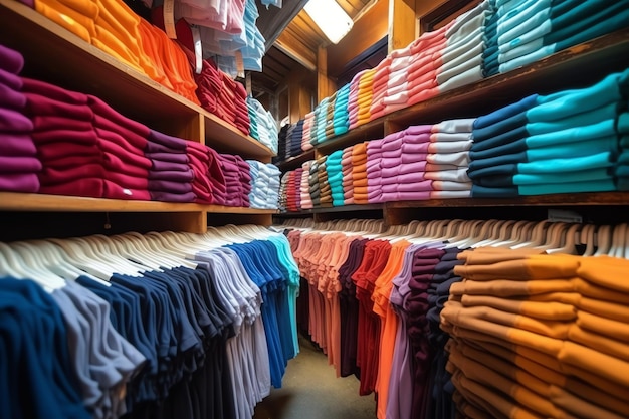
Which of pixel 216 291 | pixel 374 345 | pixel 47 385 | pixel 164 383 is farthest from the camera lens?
pixel 374 345

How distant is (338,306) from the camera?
58.2 inches

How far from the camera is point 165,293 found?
0.62 meters

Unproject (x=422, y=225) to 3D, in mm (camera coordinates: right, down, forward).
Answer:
(622, 93, 1429)

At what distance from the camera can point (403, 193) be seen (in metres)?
1.42

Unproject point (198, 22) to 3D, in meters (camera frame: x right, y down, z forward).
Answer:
(-0.52, -0.84, 1.11)

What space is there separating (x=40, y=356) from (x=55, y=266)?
0.30m

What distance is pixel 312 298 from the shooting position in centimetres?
180

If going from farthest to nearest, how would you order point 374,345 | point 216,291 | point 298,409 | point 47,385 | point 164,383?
1. point 298,409
2. point 374,345
3. point 216,291
4. point 164,383
5. point 47,385

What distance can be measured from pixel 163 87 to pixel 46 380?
3.11ft

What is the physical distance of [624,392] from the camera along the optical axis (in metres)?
0.42

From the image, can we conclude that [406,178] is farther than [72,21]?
Yes

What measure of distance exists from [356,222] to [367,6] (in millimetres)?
1927

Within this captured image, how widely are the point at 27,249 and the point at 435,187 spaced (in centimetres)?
147

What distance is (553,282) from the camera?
0.54 metres

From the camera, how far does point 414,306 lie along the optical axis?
2.88 feet

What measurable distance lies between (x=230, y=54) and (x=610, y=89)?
1673 mm

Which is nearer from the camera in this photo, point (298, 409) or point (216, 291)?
point (216, 291)

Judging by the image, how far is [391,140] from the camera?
1503mm

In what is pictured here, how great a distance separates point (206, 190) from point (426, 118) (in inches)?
53.0

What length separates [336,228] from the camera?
207cm

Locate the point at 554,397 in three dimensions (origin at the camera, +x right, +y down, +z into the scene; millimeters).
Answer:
(462, 363, 479)

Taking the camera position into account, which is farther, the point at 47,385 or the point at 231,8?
the point at 231,8
